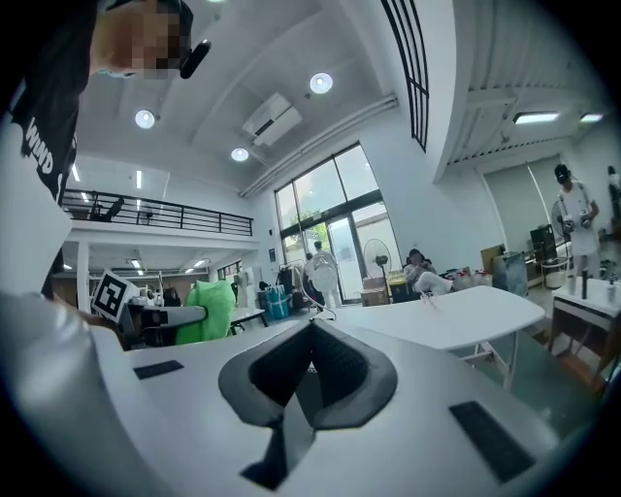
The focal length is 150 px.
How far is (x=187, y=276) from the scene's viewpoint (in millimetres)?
6936

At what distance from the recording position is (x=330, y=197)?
4349 mm

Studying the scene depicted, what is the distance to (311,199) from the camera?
474.3 cm

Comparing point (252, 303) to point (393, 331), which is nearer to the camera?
point (393, 331)

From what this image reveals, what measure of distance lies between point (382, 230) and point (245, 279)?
197.39 inches

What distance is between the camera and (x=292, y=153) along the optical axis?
4.21 m

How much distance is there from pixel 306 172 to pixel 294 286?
12.850ft

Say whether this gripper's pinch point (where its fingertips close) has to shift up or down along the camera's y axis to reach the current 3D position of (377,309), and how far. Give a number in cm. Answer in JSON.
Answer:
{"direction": "down", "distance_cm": 38.5}

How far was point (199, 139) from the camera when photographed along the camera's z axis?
138.79 inches

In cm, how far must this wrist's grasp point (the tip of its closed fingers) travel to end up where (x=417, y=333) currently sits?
65.6

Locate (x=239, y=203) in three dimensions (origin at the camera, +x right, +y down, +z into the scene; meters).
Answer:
(-2.937, -1.783, 5.548)

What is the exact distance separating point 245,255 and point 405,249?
592.5 cm

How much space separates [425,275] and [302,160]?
4.72 m

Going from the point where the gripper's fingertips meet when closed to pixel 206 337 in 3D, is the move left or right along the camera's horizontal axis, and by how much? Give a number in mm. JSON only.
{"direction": "left", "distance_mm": 167}

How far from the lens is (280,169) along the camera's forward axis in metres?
4.75

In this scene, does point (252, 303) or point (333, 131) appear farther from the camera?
point (252, 303)

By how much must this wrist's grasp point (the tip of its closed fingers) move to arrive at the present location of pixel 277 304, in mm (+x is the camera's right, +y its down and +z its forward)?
(-899, 1528, 3736)

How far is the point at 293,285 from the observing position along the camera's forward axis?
13.913 feet

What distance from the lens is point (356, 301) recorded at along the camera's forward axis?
376.5 centimetres

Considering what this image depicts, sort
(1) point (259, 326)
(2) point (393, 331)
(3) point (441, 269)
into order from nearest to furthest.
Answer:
(2) point (393, 331), (3) point (441, 269), (1) point (259, 326)

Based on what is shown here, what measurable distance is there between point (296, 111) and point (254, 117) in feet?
3.72

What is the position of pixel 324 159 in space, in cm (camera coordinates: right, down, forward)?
(45.7, -293.1, 450.9)

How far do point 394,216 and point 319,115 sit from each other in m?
3.84

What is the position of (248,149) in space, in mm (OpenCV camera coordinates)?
(-2054, -3211, 4147)

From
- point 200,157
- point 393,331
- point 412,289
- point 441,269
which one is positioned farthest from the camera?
point 200,157

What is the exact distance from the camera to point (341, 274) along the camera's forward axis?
4079 millimetres

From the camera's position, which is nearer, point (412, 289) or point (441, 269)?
point (412, 289)
